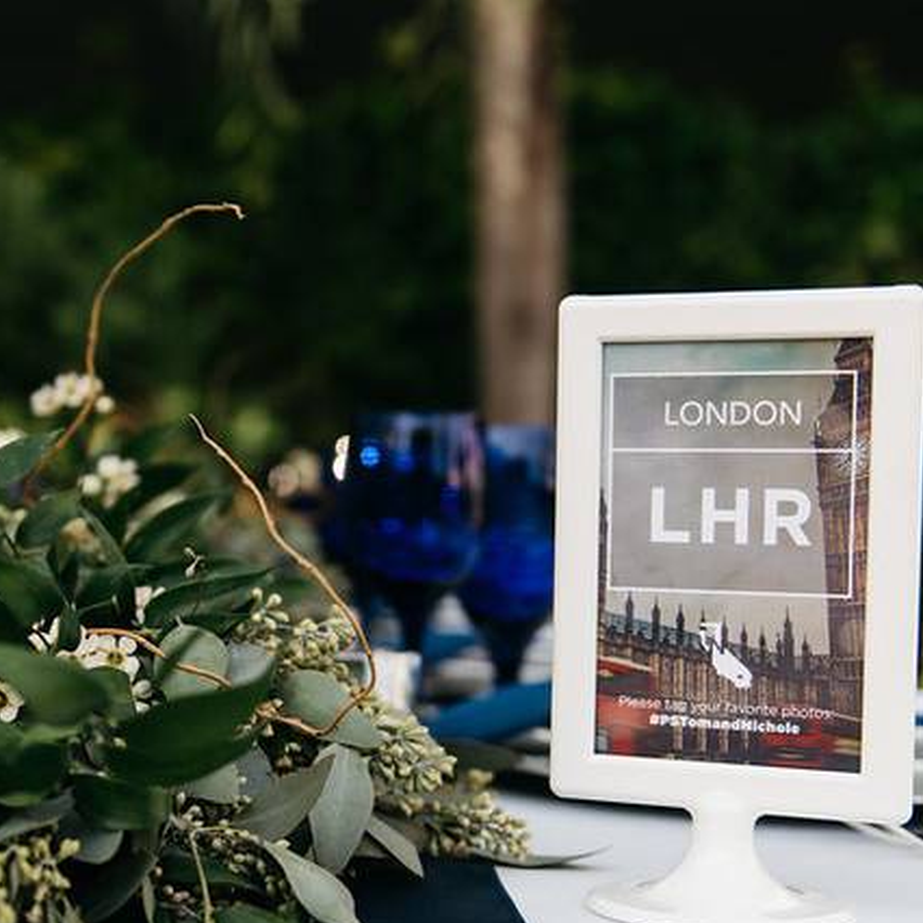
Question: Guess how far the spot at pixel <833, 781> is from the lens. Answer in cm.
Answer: 95.7 centimeters from the camera.

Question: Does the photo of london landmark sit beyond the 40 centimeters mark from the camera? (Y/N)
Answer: Y.

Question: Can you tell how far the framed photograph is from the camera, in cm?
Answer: About 97.3 centimeters from the camera.

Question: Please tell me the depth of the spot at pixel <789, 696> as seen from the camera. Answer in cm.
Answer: Looks like 96.5 centimeters.

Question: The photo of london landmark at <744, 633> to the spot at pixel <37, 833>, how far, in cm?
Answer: Around 25.4 centimeters, point to point.

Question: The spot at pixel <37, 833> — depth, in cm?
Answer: Looks like 88.7 centimeters.

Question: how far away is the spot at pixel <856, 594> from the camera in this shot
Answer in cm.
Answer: I'd say 95.6 centimeters.

